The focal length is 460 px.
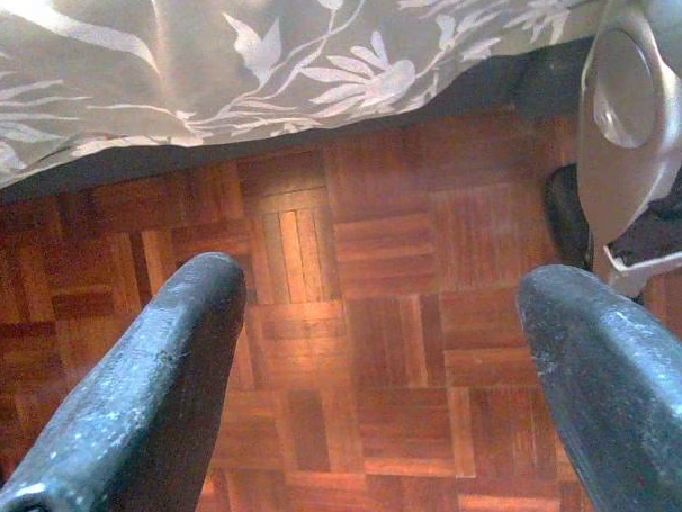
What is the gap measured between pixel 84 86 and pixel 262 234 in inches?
16.74

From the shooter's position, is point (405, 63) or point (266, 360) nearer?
point (405, 63)

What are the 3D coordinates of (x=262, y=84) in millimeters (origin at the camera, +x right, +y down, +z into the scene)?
(-44, -97, 259)

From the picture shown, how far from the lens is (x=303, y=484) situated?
0.716 metres

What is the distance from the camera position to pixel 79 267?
2.535ft

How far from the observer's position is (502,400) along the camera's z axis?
621mm

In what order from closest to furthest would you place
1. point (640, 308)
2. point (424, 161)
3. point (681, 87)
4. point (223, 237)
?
point (640, 308) < point (681, 87) < point (424, 161) < point (223, 237)

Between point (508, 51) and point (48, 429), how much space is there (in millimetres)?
323

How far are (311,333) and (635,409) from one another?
635 millimetres

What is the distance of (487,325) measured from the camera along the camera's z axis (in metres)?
0.611

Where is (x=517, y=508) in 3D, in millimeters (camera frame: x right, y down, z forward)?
(252, 361, 637)

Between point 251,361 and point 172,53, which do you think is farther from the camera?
point 251,361

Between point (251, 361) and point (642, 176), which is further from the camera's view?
point (251, 361)

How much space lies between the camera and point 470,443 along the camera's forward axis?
25.25 inches

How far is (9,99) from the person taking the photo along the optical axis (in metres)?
0.275

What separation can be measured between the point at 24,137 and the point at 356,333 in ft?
1.512

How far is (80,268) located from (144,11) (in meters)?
0.678

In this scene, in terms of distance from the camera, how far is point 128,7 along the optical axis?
0.680 feet

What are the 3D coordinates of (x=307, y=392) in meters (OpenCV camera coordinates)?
(-0.051, 0.209, 0.696)

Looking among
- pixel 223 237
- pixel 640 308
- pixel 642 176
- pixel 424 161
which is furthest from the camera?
pixel 223 237

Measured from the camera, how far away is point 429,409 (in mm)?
651

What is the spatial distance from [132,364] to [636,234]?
0.340 metres

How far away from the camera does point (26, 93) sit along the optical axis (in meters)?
0.271
